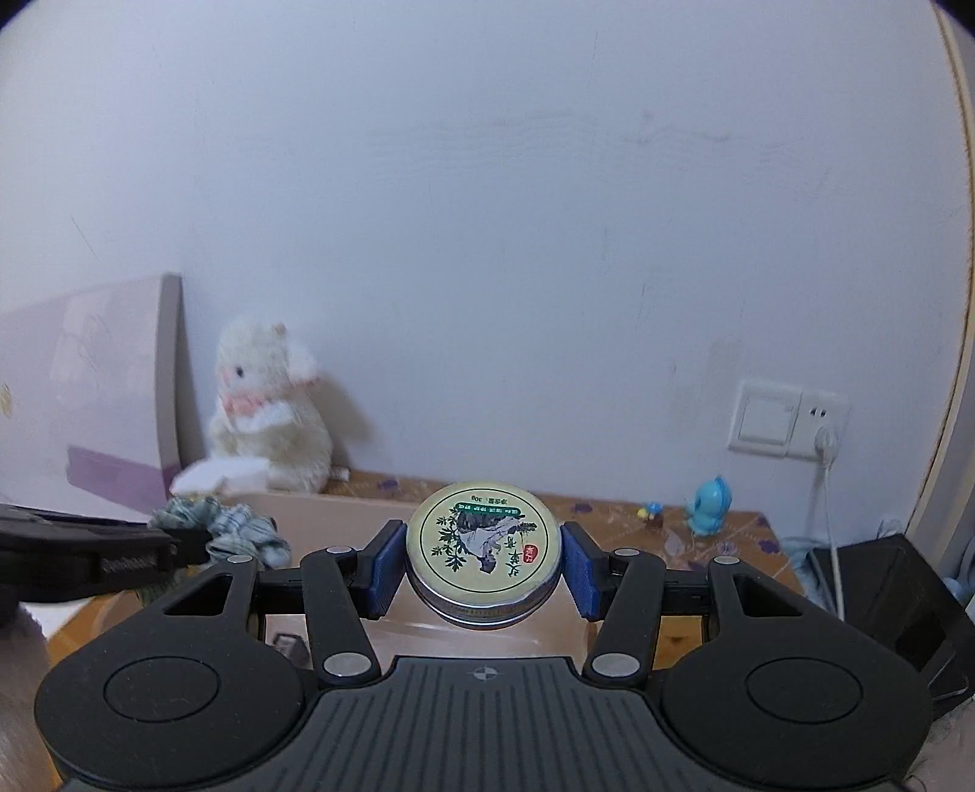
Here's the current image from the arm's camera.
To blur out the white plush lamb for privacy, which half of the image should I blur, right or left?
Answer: left
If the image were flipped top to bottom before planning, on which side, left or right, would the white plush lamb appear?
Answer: left
